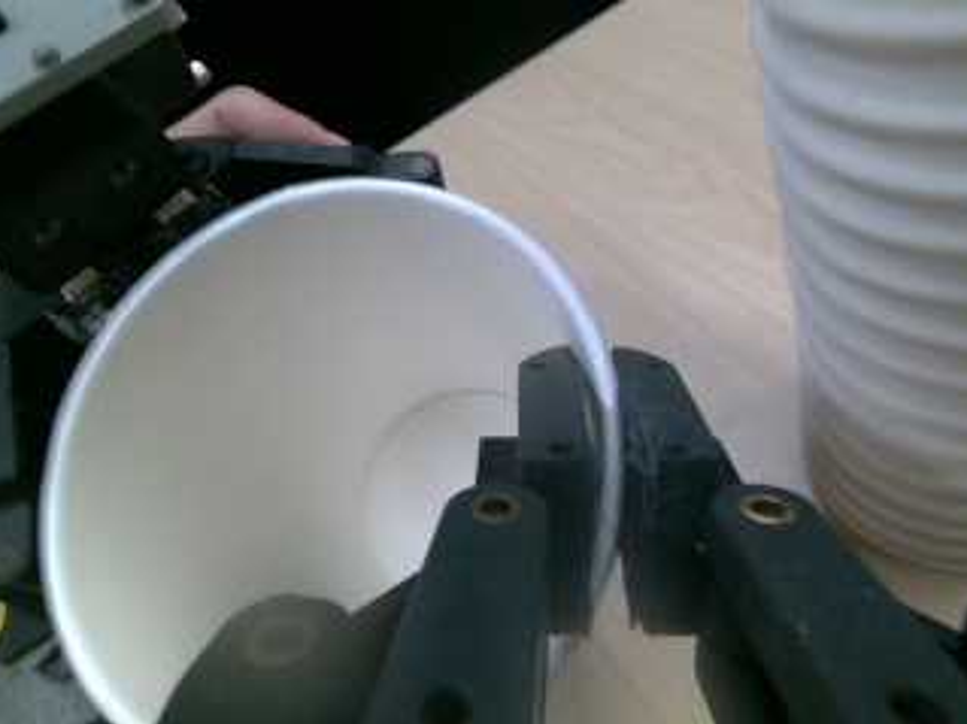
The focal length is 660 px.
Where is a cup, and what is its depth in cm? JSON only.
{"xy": [289, 392], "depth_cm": 16.2}
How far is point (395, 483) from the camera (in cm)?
18.1
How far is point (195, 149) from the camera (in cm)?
16.4
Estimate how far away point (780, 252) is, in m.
0.292
